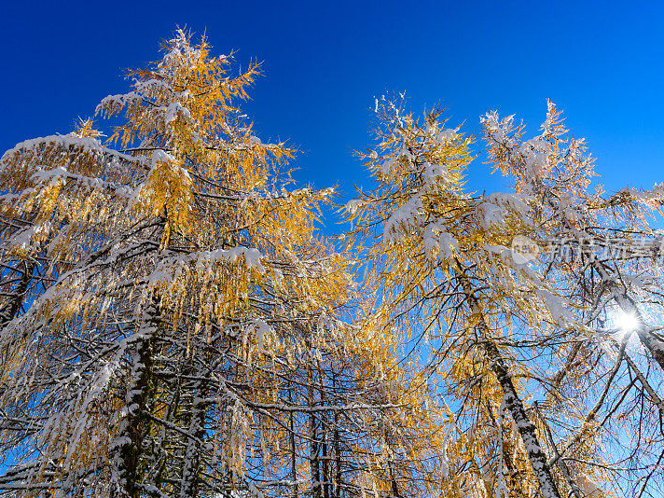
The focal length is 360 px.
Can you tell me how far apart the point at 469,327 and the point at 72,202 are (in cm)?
532

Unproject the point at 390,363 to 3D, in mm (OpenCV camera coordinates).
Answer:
(1525, 2976, 9325)

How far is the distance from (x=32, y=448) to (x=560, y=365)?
685 cm

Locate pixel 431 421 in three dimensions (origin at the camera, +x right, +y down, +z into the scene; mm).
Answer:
(2133, 3706, 7637)

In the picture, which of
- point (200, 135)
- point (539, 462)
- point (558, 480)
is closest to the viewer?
point (539, 462)

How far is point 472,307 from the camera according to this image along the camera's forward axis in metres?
4.92

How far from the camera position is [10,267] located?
6.22 m

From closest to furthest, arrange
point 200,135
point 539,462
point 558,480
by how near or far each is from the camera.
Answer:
1. point 539,462
2. point 558,480
3. point 200,135

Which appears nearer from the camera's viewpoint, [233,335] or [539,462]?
[539,462]

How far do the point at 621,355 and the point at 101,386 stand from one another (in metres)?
6.15

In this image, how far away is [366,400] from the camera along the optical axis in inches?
245

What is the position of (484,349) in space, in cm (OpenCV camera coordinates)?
(204, 134, 474)

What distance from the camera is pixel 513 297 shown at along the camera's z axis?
4.16m

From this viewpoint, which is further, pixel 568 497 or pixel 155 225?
pixel 155 225

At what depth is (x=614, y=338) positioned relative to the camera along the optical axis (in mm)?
4190

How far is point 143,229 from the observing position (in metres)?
5.59

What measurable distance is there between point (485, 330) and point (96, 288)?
4.96 meters

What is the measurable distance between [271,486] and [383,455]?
185 cm

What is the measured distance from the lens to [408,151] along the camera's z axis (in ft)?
19.6

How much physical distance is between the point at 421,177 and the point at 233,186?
3.19 m

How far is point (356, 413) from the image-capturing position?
5404 mm

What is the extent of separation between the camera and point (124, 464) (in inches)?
160
